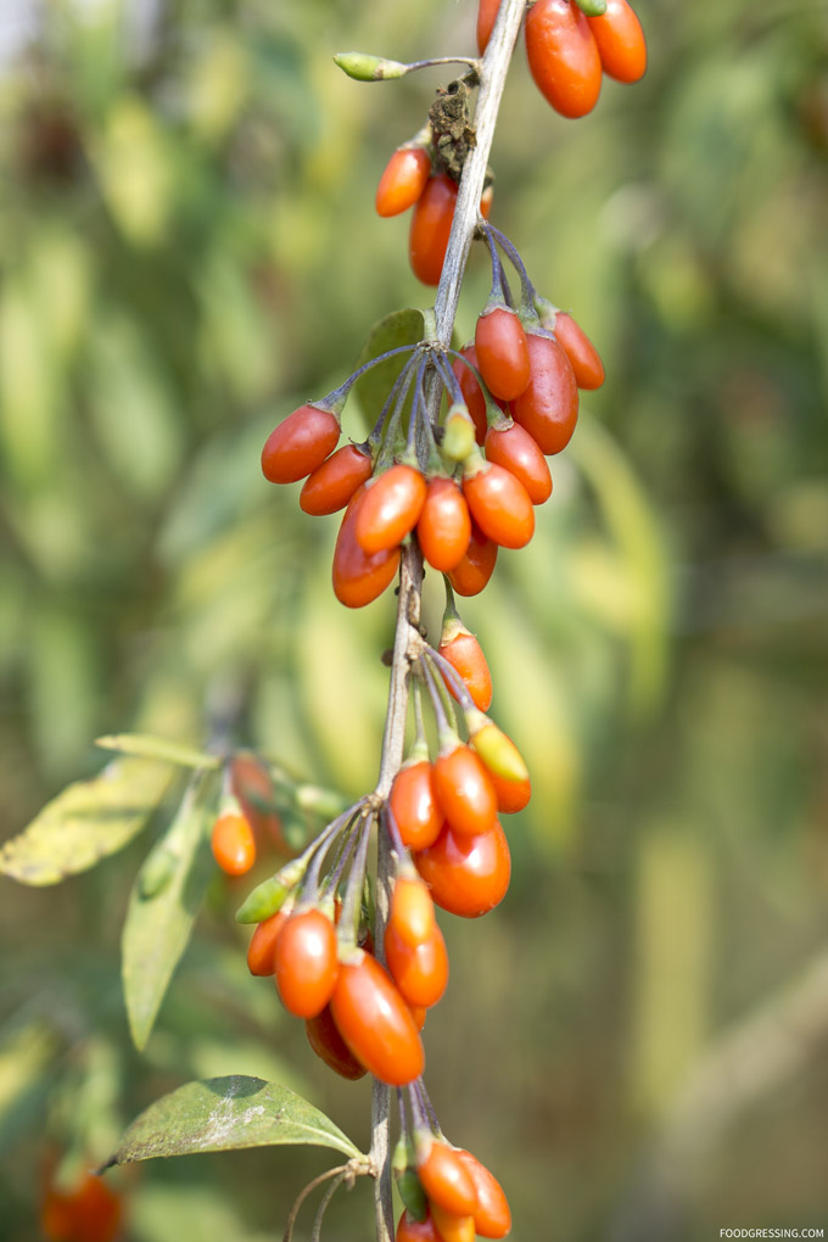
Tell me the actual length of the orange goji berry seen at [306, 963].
1.3cm
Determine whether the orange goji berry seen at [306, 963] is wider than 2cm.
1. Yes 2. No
2.
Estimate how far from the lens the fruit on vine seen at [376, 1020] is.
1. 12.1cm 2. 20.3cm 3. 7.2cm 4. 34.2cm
2.
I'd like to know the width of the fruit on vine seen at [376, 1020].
0.9cm
